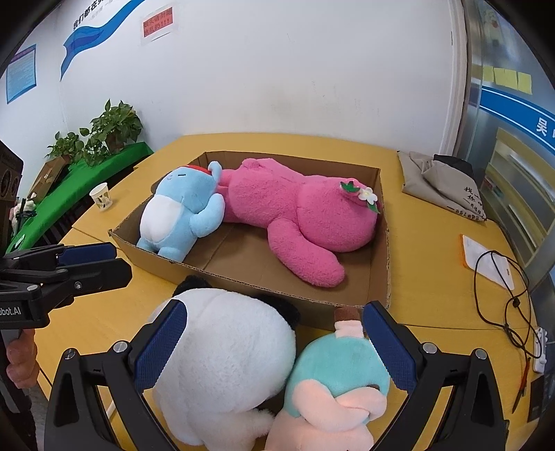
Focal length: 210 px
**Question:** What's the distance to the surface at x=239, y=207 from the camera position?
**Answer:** 34.6 centimetres

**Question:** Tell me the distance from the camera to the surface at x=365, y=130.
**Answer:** 74.6 centimetres

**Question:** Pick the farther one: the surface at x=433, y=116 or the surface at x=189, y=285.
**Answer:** the surface at x=433, y=116

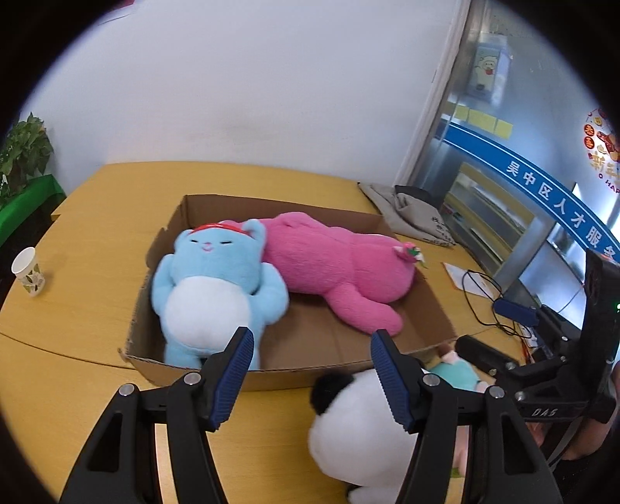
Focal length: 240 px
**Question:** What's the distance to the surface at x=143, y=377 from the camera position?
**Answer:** 22.1 centimetres

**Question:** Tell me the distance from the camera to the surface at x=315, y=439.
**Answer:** 18.5 centimetres

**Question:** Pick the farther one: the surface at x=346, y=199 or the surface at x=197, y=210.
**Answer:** the surface at x=346, y=199

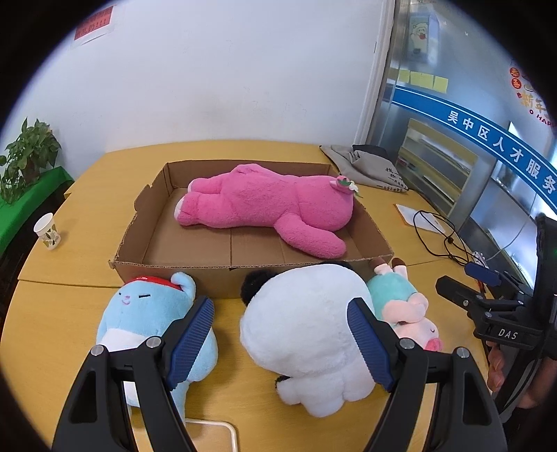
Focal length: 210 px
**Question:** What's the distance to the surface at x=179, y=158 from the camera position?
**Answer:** 68.4 centimetres

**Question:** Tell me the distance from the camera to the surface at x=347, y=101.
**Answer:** 83.7 centimetres

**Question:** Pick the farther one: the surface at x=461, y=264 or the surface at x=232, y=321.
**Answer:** the surface at x=461, y=264

